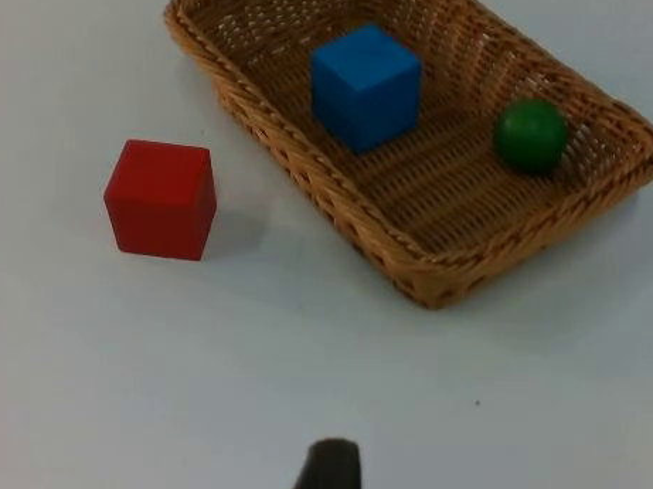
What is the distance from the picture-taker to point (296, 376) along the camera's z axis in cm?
45.3

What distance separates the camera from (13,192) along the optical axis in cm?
53.9

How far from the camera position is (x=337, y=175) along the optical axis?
0.46 m

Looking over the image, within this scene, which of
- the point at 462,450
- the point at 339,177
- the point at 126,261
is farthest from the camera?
the point at 126,261

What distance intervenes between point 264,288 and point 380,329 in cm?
7.1

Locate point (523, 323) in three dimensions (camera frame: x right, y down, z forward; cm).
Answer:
(10.8, 4.4, 47.3)

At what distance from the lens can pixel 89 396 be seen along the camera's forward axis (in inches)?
17.58

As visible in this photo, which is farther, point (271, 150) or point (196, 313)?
point (271, 150)

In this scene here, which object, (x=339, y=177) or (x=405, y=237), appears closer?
(x=405, y=237)

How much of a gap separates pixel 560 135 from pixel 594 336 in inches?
4.84

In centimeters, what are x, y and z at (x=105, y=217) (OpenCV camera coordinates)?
(-13.3, -1.6, 52.6)

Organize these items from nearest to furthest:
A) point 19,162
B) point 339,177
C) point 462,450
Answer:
point 462,450 → point 339,177 → point 19,162

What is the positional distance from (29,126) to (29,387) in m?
0.20

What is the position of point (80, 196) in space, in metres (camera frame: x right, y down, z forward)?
(-0.151, -0.029, 0.537)

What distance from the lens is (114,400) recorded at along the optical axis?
44.5cm

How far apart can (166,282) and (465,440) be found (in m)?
0.19

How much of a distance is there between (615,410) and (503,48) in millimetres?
242

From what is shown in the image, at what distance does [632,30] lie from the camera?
0.65 meters

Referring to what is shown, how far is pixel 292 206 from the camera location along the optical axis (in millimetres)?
531

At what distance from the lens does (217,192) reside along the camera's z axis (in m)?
0.54

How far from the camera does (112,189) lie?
0.47m

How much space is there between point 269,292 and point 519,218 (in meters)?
0.15
